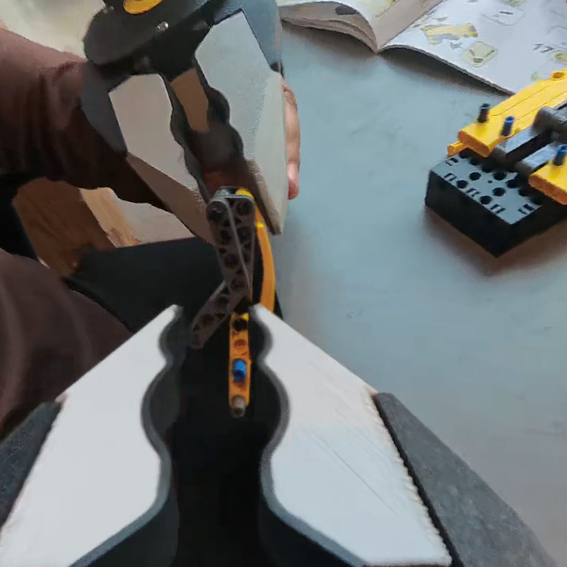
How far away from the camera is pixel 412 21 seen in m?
0.406

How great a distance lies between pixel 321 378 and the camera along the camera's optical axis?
102 mm

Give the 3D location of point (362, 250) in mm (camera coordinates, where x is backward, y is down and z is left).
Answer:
(-275, -16, -44)

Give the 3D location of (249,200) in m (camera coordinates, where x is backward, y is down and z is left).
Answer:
(-0.143, -0.024, 0.012)

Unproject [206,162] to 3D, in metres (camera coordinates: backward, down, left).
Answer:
(-0.239, -0.060, 0.042)

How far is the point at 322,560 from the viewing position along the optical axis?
0.204ft

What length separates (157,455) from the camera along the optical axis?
2.91 inches

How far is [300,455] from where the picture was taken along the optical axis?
78mm

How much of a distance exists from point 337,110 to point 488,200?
0.153m

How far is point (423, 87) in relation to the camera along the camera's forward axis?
1.180 feet

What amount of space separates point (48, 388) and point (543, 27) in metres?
0.410

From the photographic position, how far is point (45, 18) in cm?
265.0

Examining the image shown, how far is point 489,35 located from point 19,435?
0.399 metres

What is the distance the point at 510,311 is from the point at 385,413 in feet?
0.559

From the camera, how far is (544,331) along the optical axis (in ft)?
0.748

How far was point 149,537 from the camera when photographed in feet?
0.200
